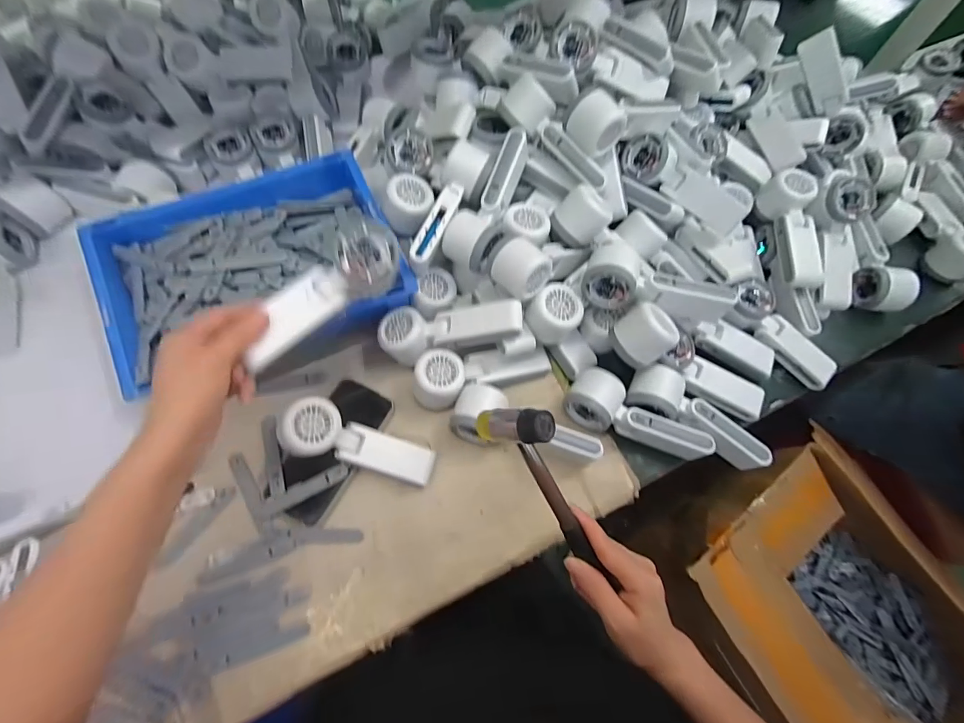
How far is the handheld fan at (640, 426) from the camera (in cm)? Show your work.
Edge pixels: (578, 375), (708, 456)
Physical size ≈ 17.4 cm
Size in pixels = sqrt((708 - 578)^2 + (456 - 375)^2) = 153 px
Focal length ≈ 430 px
Depth = focal length * physical size / size in pixels = 430 * 17.4 / 153 = 48.9 cm
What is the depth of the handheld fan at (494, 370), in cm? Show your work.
Edge pixels: (413, 370), (551, 370)
Physical size ≈ 16.6 cm
Size in pixels = 551 - 413 = 138 px
Depth = focal length * physical size / size in pixels = 430 * 16.6 / 138 = 51.7 cm
